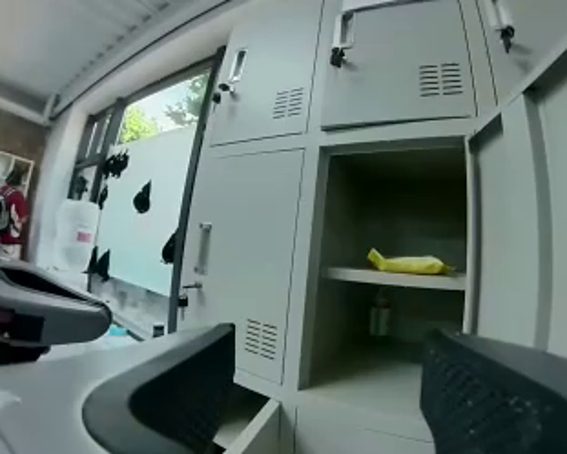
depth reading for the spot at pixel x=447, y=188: 675 mm
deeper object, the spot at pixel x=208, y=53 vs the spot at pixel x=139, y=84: The spot at pixel x=139, y=84
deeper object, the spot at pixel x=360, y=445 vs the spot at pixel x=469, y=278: The spot at pixel x=360, y=445
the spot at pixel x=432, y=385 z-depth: 78 mm
